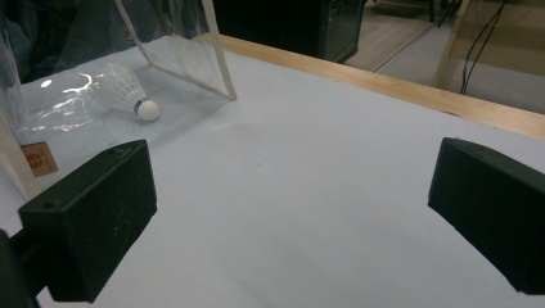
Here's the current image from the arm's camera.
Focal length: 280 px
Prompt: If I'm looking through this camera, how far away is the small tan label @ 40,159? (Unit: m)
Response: 0.239 m

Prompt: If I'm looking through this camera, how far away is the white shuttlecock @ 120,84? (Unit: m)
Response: 0.376 m

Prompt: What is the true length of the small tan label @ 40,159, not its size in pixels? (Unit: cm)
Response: 2.8 cm

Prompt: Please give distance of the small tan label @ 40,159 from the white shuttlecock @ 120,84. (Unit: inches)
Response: 6.7 in

